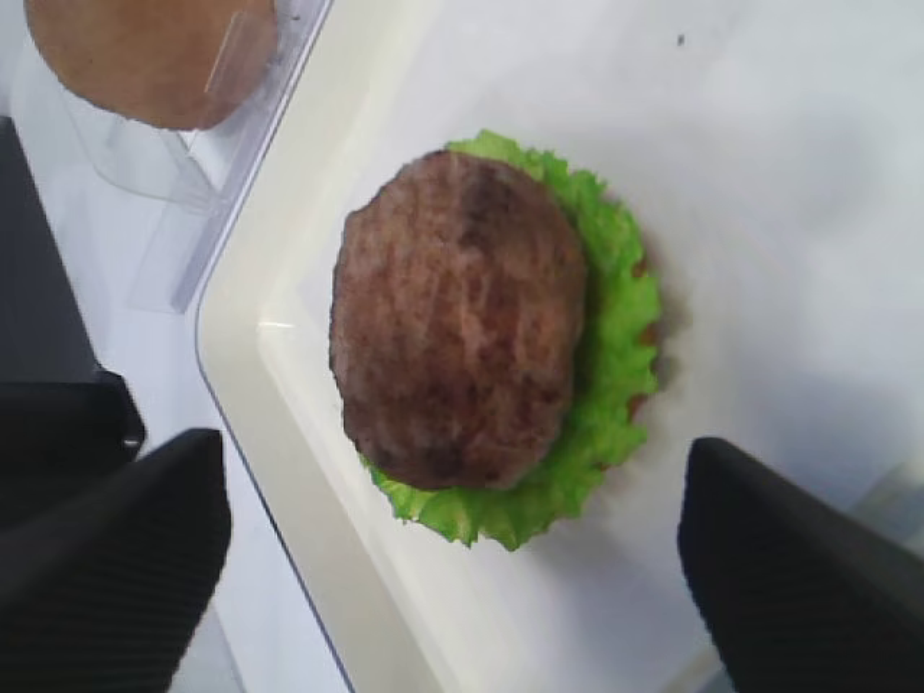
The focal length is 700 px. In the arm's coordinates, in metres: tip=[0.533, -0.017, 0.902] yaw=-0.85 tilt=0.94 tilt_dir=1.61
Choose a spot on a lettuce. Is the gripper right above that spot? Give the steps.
Lettuce: at (598, 439)
Going straight down, the gripper lands at: (650, 461)
Gap right in the picture ~ -0.011 m
Gap up in the picture ~ 0.004 m
Picture right, in the arm's axes = (cos(yaw), sin(yaw)) = (cos(-0.85), sin(-0.85)) = (0.660, -0.751)
Picture up, in the arm's axes = (-sin(yaw), cos(yaw)) = (0.751, 0.660)
Move = gap right * picture right + gap up * picture up = -0.011 * (0.660, -0.751) + 0.004 * (0.751, 0.660) = (-0.004, 0.011) m
New position = tip + move = (0.533, -0.017) + (-0.004, 0.011) = (0.529, -0.006) m
Length of the move = sqrt((-0.004)**2 + 0.011**2) = 0.012 m
Lined up (within 0.02 m)? 0.012 < 0.02, so yes
